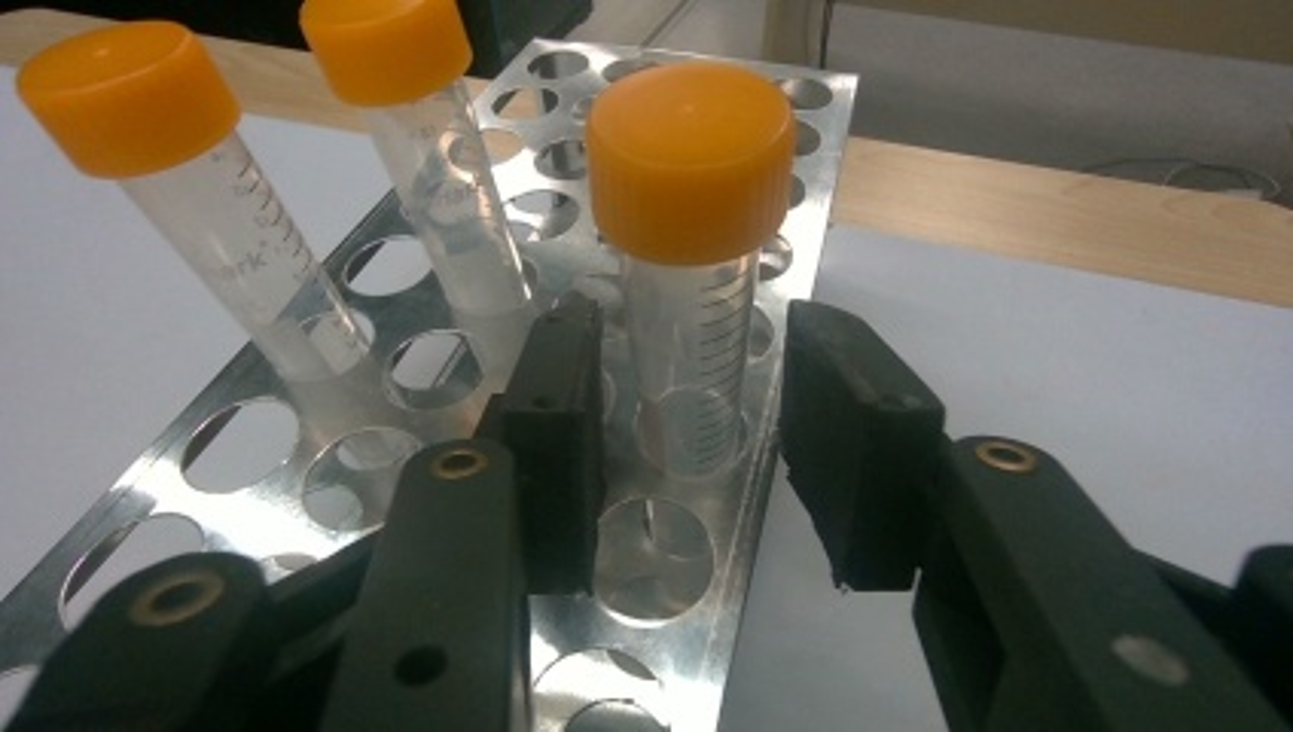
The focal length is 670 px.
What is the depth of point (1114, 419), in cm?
19.9
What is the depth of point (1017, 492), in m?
0.061
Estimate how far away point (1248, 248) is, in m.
0.277
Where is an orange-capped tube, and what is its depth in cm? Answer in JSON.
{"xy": [693, 120], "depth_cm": 5.9}
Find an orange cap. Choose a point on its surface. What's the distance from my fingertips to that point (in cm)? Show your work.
Where the fingertips would meet: at (698, 404), depth ≈ 11.2 cm
Orange cap: at (123, 89), depth ≈ 7.7 cm
Forward = object depth - fingertip depth = 7.7 - 11.2 = -3.5 cm
Right of the fingertips ≈ -7.0 cm
Down from the fingertips ≈ -3.9 cm
Straight-line distance = sqrt(forward^2 + right^2 + down^2) = sqrt((-3.5)^2 + (-7.0)^2 + (-3.9)^2) = 8.7 cm
